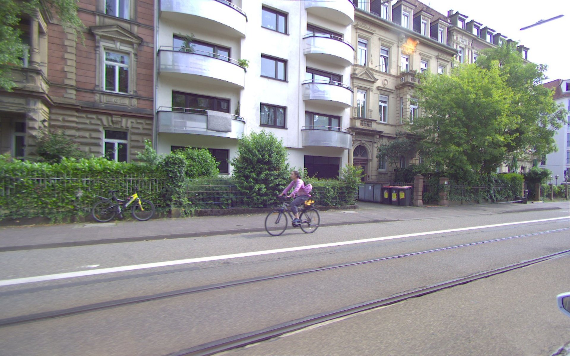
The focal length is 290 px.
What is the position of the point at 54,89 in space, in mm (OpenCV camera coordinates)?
(-10245, -3821, 12850)

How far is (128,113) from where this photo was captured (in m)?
14.4

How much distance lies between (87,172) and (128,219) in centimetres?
178

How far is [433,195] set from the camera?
1826cm

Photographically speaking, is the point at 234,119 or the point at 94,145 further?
the point at 234,119

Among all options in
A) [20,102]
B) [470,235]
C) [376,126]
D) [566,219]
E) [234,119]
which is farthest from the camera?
[376,126]

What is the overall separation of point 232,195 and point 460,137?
14735mm

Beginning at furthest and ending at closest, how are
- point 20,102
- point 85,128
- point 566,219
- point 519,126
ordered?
1. point 519,126
2. point 85,128
3. point 566,219
4. point 20,102

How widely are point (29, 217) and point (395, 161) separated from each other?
23.2 meters

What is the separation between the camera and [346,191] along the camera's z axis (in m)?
14.3

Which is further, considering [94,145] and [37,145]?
[94,145]

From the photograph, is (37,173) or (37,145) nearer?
(37,173)

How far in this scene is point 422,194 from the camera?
1885 centimetres

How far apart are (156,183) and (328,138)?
11988 millimetres

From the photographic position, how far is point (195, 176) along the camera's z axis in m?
12.1

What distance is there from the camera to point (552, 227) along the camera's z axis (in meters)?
9.80

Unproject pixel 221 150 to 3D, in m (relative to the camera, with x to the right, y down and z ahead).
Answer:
(-4.57, -1.96, 20.39)

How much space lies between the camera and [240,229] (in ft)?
27.6

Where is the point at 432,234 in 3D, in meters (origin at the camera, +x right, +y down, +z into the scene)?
(4.09, 1.46, 8.21)

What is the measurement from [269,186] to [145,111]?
25.6ft

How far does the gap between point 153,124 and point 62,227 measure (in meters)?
8.25

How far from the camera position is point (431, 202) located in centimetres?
1820

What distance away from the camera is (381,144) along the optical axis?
2062 centimetres
